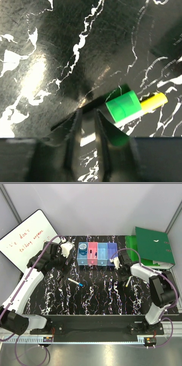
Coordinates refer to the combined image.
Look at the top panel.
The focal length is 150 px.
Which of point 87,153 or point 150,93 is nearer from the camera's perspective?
point 150,93

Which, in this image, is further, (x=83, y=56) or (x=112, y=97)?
(x=112, y=97)

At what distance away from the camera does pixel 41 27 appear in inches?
4.85

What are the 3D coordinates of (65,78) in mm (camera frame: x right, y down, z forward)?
(-25, -12, 147)

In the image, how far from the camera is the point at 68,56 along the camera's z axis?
0.452 ft

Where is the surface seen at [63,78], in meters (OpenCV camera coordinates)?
(-0.028, -0.012, 0.147)

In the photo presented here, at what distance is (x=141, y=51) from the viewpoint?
0.484 feet

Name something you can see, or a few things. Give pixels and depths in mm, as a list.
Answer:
- green-capped pen (123, 106): 155 mm

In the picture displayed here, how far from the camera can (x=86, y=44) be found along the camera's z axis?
0.445ft

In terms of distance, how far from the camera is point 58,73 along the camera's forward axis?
14.4cm

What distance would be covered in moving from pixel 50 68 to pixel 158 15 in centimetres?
10.9

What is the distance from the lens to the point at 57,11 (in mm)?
120

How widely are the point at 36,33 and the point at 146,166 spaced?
12.6cm

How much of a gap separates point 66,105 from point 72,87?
0.86 inches

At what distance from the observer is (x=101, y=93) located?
0.16 m

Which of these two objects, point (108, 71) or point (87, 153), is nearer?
point (108, 71)

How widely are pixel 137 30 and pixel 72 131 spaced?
0.350 ft

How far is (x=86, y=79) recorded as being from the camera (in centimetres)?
15.2
